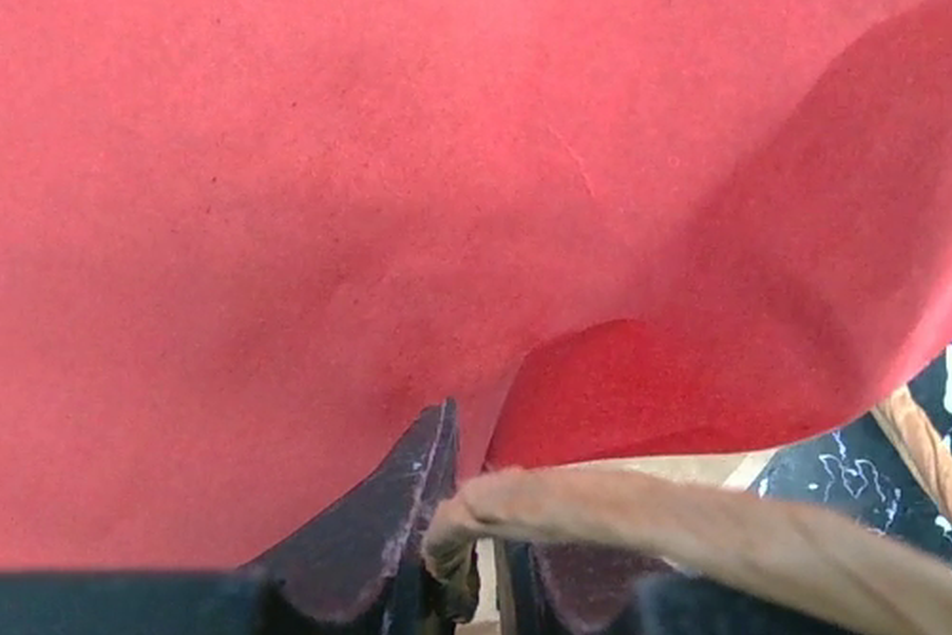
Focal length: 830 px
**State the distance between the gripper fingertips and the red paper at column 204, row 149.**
about 10.1 centimeters

